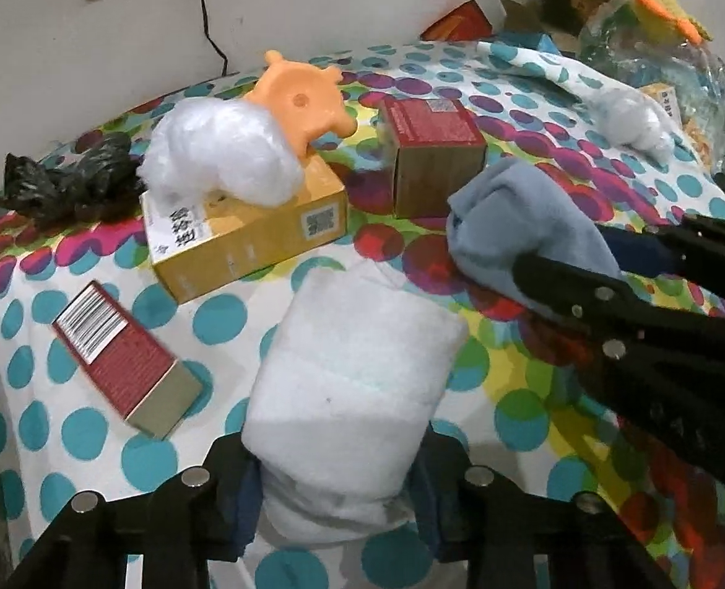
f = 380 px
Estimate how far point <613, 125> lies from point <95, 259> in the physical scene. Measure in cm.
36.3 cm.
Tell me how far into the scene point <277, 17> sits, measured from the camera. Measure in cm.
25.9 cm.
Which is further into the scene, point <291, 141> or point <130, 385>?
Point <291, 141>.
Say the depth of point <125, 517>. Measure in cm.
6.0 cm.
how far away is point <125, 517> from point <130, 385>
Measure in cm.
5.4 cm.
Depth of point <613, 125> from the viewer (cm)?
22.8 cm.
